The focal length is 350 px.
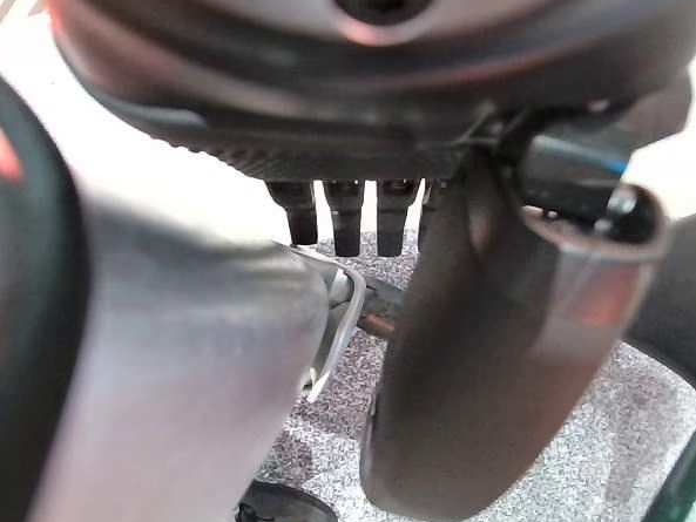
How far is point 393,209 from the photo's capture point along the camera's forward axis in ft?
0.454

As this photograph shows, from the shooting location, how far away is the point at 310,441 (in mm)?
476

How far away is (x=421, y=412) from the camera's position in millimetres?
77

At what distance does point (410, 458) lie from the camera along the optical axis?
86mm

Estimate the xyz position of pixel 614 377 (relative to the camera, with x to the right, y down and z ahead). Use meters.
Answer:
(0.385, 0.169, 0.489)

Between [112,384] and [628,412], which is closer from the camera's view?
[112,384]

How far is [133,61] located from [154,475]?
0.079 metres

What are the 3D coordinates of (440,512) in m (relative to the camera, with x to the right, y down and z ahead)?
(0.025, 0.068, 0.094)

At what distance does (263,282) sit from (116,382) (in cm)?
4.6

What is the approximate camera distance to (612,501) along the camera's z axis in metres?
0.473

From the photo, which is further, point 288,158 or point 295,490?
point 295,490

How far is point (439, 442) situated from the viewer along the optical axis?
3.08 inches

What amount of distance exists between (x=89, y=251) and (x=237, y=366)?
44 millimetres

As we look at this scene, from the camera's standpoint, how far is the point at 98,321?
7.0cm

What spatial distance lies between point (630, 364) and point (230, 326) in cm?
60.9

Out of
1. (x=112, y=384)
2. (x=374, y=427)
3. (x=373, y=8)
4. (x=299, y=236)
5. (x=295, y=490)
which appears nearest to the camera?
(x=373, y=8)

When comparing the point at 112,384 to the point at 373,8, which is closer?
the point at 373,8

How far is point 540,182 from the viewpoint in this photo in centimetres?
5.3

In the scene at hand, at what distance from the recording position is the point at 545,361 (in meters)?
0.057

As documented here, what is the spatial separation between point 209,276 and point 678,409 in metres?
0.690

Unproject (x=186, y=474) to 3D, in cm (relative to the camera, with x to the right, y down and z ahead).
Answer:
(-3.8, 5.0, 8.6)

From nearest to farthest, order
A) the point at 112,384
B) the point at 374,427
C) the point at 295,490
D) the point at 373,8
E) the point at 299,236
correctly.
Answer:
1. the point at 373,8
2. the point at 112,384
3. the point at 374,427
4. the point at 299,236
5. the point at 295,490

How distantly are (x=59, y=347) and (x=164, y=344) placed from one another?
0.019 meters
